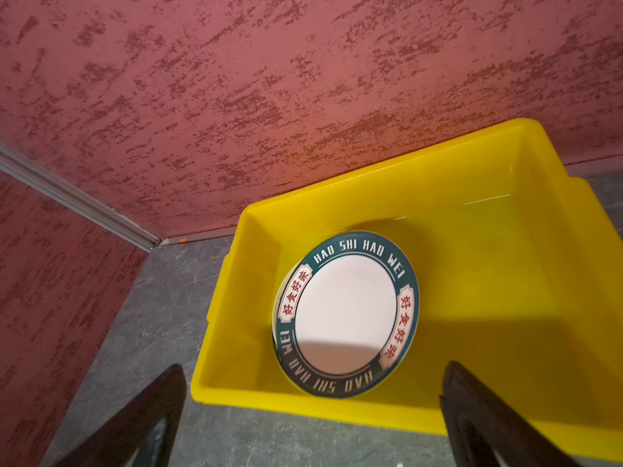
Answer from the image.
Is the yellow plastic bin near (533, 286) inside 560mm of the manipulator's finger tips? Yes or no?
yes
